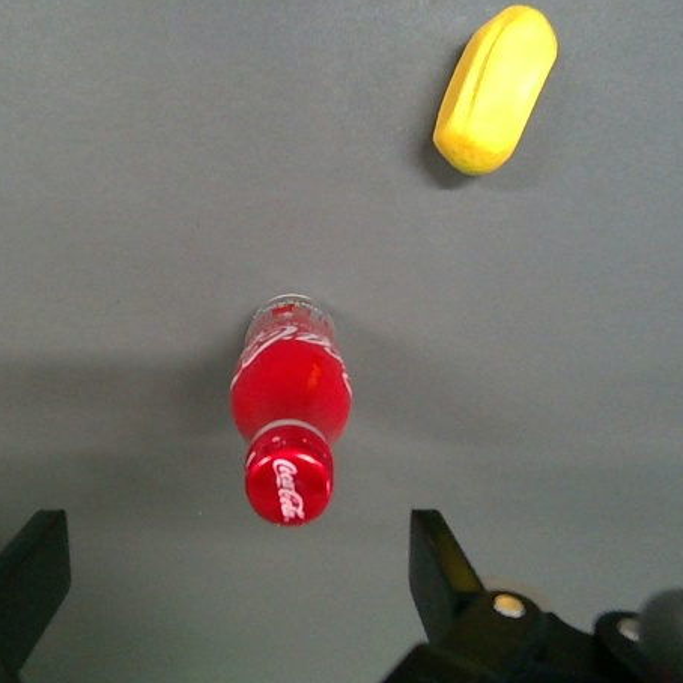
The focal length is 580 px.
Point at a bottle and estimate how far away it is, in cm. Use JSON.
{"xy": [289, 382], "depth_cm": 21.0}
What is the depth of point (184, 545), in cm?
38.6
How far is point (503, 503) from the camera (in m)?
0.37
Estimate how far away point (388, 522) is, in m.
0.38
